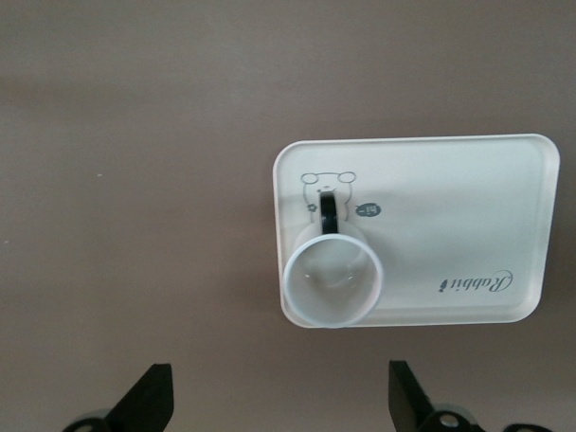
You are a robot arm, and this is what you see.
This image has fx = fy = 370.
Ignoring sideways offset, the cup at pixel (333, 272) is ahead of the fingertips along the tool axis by 26.8 centimetres.
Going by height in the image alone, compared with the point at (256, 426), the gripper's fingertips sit higher.
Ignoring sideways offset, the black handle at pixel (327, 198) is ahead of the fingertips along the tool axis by 23.1 centimetres.
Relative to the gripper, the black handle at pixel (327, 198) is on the right.
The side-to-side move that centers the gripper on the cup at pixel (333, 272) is 4.2 centimetres right.
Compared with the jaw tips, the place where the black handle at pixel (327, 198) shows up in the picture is higher.
